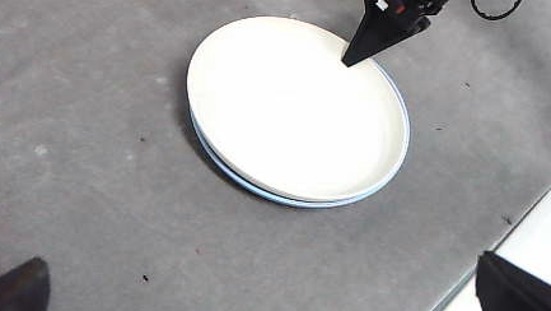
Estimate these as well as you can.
The side of the gripper that the white plate at (311, 128) is on is the right.
Looking down the gripper's axis, the fingertips are behind the white plate at (311, 128) by 387 millimeters.
